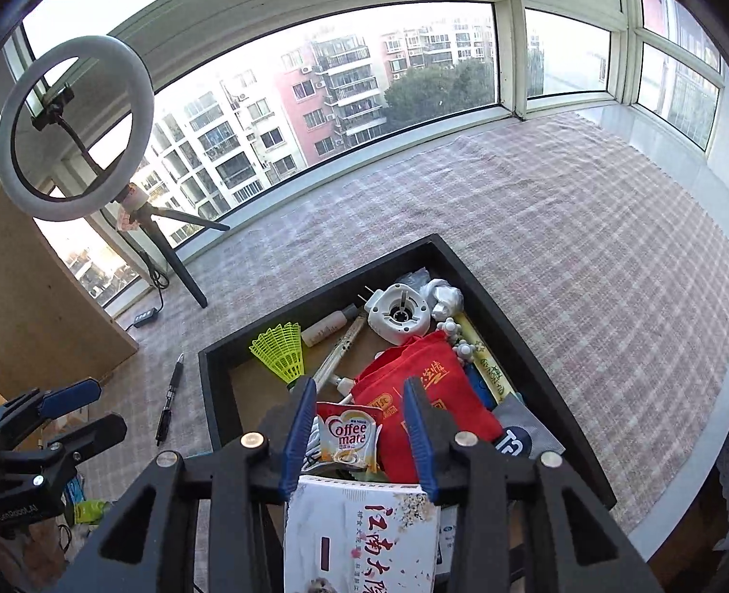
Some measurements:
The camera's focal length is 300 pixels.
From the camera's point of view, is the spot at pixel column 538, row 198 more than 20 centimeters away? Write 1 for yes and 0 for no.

1

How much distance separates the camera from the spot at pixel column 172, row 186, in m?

0.434 meters, roughly.

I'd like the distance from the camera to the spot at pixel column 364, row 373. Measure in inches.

Depth: 10.7 inches.

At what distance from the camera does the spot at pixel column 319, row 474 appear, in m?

The spot at pixel column 319, row 474 sits about 0.237 meters away.

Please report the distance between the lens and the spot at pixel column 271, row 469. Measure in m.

0.068 meters or so.

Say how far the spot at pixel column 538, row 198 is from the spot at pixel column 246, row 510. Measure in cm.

approx 51.7 centimeters

